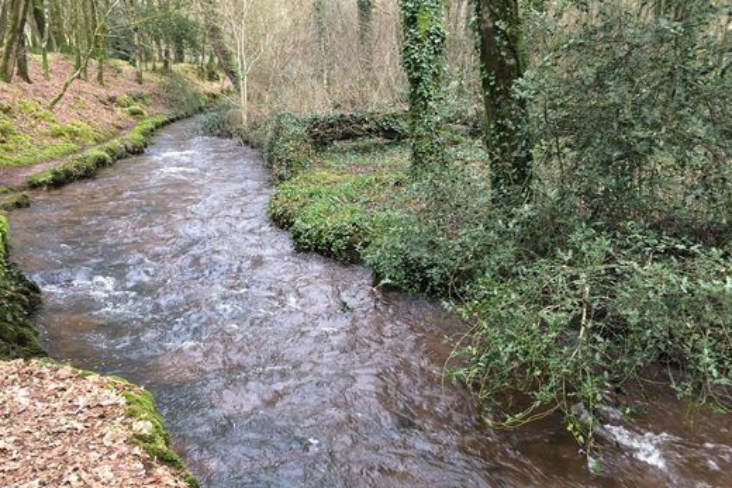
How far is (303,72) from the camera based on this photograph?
2023 cm

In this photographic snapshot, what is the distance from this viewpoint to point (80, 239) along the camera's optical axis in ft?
34.4

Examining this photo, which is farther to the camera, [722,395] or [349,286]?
[349,286]

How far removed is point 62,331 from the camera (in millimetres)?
7086

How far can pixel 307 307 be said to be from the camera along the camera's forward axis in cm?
803

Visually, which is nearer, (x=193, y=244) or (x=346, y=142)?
(x=193, y=244)

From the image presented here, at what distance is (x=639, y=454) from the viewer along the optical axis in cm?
491

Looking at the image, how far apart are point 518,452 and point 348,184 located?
7692 millimetres

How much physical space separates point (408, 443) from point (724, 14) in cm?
501

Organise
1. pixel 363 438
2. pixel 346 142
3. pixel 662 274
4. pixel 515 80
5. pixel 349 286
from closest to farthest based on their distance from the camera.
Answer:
pixel 662 274
pixel 363 438
pixel 515 80
pixel 349 286
pixel 346 142

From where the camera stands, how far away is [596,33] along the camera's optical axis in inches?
215

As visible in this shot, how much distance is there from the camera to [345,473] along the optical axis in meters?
4.82

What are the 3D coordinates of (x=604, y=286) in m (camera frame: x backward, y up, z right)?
(-4.72, -0.35, 1.99)

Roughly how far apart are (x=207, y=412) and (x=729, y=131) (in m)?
5.86

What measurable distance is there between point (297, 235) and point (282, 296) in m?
2.23

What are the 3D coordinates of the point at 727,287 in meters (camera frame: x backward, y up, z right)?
(-4.08, -0.31, 2.61)

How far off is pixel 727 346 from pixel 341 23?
20.3 meters

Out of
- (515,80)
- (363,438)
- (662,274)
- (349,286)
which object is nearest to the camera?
(662,274)

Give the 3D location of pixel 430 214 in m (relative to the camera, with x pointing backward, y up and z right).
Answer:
(-7.25, 0.38, 0.82)

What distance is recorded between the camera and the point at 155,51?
36.9 meters

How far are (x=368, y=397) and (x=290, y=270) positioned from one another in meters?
3.84

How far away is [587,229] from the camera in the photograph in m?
5.32
